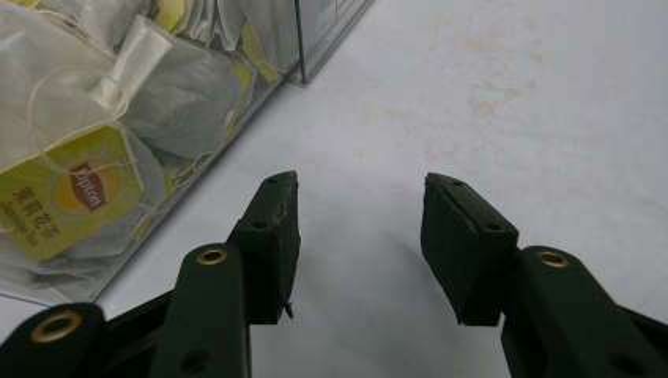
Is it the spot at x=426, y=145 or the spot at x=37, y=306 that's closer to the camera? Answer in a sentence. In this photo, of the spot at x=426, y=145 and the spot at x=37, y=306, the one closer to the camera is the spot at x=37, y=306.
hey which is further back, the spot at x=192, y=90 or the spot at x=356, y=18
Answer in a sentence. Of the spot at x=192, y=90 and the spot at x=356, y=18, the more remote from the camera is the spot at x=356, y=18.
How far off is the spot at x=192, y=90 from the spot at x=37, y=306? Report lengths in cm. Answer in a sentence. distance from the spot at x=37, y=306 to the spot at x=192, y=90 is roughly 7.5 cm
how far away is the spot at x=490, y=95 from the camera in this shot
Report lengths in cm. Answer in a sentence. The camera's distance to the spot at x=490, y=95 comes out to 15.4 cm.
